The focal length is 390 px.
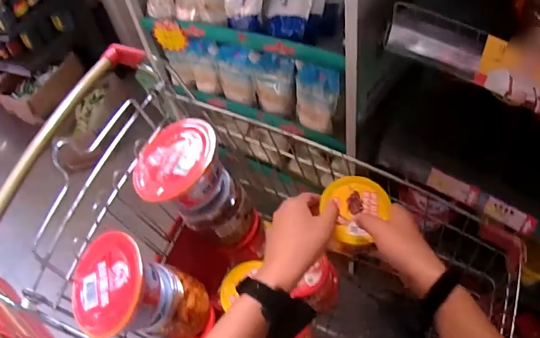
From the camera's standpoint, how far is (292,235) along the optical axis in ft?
1.47

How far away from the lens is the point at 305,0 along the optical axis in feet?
2.14

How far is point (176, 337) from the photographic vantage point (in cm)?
52.6

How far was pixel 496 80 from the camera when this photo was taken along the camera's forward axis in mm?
439

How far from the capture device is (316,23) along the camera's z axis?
0.70 m

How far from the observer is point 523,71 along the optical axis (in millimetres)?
414

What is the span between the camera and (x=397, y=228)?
44.5 centimetres

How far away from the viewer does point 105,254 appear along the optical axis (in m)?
0.48

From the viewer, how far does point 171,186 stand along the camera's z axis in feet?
1.76
